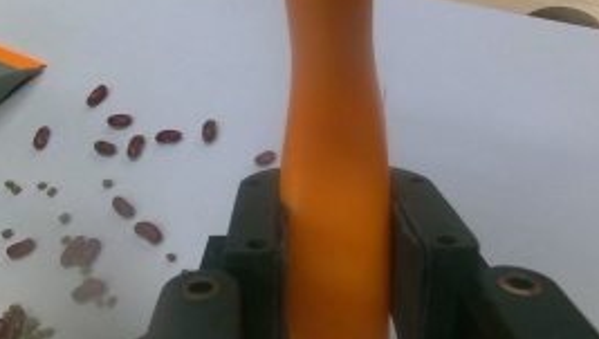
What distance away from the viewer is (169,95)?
316 mm

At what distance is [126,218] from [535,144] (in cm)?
21.7

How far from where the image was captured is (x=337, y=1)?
0.086 meters

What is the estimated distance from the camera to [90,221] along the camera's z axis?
0.264 m

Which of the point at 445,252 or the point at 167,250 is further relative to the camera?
the point at 167,250

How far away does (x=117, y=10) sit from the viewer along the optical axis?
0.385m

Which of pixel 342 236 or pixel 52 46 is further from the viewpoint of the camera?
pixel 52 46

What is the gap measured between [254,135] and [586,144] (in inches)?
6.82

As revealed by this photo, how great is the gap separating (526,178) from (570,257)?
44 millimetres

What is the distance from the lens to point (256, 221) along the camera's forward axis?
8.5 cm

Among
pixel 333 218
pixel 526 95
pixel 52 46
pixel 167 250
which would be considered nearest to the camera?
pixel 333 218

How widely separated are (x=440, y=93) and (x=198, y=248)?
0.160 m

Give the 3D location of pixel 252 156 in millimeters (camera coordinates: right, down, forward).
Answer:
(-27, -7, 274)

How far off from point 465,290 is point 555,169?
194 mm

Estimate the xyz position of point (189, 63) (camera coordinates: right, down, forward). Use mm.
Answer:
(-75, -72, 332)

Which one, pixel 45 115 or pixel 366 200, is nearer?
pixel 366 200

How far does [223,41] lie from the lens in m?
0.340

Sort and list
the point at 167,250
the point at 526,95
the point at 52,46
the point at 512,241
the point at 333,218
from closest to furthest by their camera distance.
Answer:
the point at 333,218 → the point at 512,241 → the point at 167,250 → the point at 526,95 → the point at 52,46

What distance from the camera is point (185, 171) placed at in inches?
10.81

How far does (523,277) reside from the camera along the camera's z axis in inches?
2.78

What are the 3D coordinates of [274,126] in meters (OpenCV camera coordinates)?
(-0.014, -0.025, 0.285)

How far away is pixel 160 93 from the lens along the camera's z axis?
0.318 m
